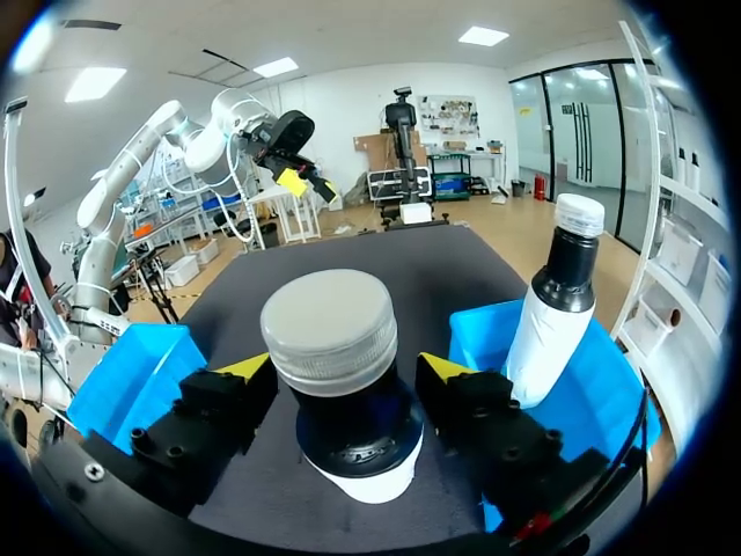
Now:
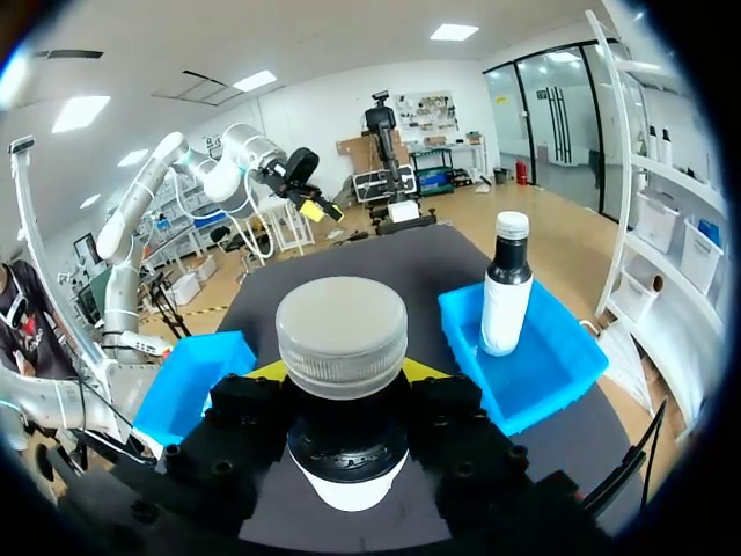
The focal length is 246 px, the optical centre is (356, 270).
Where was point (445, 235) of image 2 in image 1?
[461, 237]
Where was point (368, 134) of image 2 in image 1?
[387, 132]
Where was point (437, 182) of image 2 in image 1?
[452, 188]
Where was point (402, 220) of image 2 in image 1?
[413, 222]
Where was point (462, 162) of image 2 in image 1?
[480, 170]
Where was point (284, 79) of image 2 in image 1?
[305, 68]
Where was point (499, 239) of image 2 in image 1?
[560, 233]
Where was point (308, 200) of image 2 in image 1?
[290, 171]
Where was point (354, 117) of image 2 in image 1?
[374, 112]
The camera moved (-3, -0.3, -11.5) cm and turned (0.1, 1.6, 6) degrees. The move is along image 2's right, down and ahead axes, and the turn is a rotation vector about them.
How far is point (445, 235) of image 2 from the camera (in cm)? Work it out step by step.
Same point in image 1: (461, 237)
Lens distortion: too large to triangulate
Depth ≈ 68.6 cm
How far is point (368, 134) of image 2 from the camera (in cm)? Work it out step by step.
Same point in image 1: (387, 132)
Lens distortion: too large to triangulate
Depth ≈ 370.2 cm
